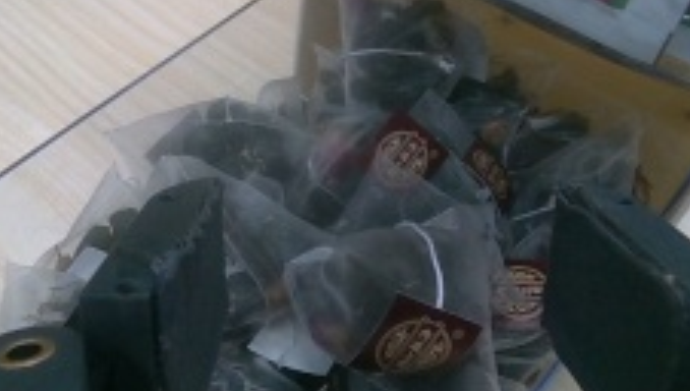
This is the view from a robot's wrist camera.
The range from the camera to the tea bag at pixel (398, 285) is 14 cm.
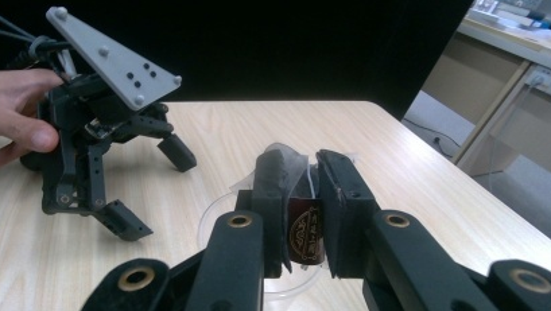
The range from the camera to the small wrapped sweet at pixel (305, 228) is 9 cm.
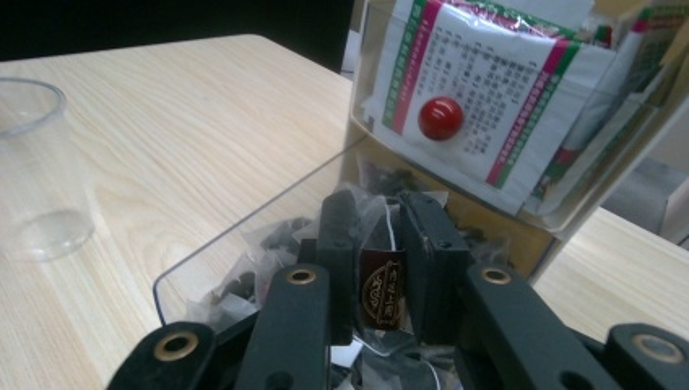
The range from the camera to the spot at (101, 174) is 29 cm.
